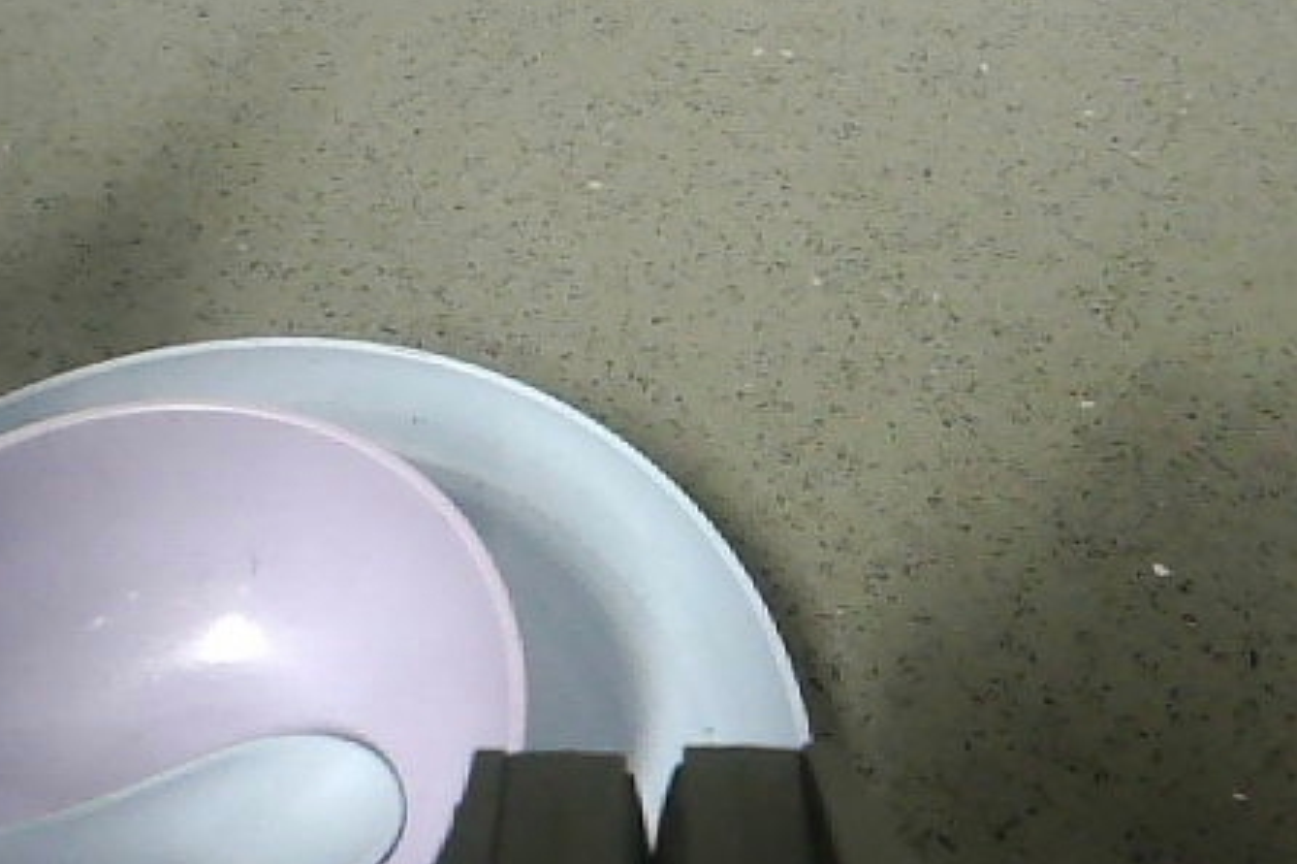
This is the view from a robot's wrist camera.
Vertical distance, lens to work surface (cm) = 28.3
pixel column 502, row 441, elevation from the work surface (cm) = 2.6
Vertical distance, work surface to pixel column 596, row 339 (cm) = 0.0
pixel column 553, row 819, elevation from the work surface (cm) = 18.8
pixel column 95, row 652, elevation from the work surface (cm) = 2.2
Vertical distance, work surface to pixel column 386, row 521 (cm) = 5.2
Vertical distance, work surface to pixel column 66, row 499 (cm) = 5.0
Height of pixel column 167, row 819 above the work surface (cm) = 2.0
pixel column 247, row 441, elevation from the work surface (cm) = 5.8
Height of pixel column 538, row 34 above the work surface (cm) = 0.0
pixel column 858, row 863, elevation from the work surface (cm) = 19.3
